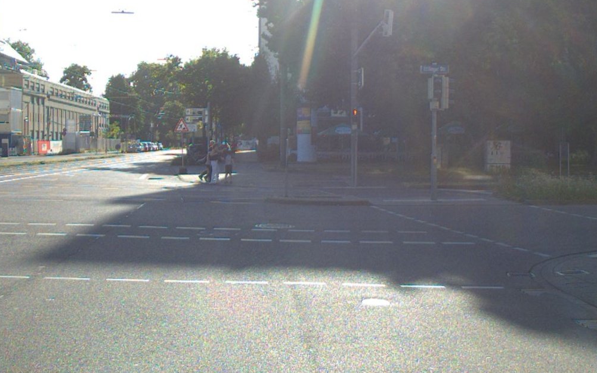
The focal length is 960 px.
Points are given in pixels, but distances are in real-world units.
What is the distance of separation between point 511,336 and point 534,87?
36.4 meters

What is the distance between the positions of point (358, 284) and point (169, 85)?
68704 millimetres

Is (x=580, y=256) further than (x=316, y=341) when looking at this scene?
Yes

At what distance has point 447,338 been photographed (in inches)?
327

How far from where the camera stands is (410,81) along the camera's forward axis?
43601 mm

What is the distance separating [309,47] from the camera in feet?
151

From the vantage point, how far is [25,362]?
7.04 m

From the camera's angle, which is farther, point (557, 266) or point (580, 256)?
point (580, 256)

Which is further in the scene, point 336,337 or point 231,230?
point 231,230

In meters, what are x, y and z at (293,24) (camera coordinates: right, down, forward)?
(-0.23, -7.64, 47.49)

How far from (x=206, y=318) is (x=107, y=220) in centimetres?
1057

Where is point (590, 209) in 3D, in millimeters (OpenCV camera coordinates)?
(6886, 506, 22850)

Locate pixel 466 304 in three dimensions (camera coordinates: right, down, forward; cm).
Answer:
(174, 116, 1004)

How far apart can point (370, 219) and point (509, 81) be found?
2751 cm

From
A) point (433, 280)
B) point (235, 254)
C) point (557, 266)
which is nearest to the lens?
point (433, 280)

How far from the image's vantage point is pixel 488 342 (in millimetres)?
8122

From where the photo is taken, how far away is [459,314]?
9656 mm

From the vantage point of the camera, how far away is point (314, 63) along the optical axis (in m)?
50.0

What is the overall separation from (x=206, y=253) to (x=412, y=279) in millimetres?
3533

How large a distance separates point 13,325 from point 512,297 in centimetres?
537

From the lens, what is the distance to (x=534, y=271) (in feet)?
42.6

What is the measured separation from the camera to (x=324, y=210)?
73.2ft

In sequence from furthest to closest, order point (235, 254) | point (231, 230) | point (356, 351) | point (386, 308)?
point (231, 230) > point (235, 254) > point (386, 308) > point (356, 351)
